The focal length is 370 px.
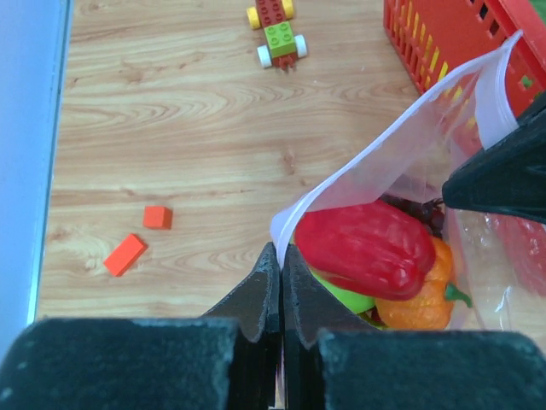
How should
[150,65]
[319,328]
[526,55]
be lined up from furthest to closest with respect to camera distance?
[150,65]
[526,55]
[319,328]

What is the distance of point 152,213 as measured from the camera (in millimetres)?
447

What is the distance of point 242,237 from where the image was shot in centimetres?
44.9

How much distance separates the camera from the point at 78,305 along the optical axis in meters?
0.46

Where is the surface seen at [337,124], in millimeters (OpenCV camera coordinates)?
(82, -102, 465)

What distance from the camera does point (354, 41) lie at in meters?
0.49

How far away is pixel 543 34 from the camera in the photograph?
212 mm

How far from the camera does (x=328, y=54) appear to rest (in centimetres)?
49.0

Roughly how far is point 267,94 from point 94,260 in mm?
307

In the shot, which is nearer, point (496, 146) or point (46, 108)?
point (496, 146)

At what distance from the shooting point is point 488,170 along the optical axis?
0.434ft

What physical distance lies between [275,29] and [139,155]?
0.24 metres

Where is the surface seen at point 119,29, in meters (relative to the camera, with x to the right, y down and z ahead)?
(-0.224, -0.257, 0.545)

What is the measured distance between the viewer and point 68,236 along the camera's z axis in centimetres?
48.1

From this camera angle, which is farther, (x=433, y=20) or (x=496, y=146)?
(x=433, y=20)

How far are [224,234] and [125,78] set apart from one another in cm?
27.0

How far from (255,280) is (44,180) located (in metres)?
0.53

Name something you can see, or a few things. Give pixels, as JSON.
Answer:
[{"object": "red pepper", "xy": [365, 248]}, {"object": "zipper", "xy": [335, 180]}]
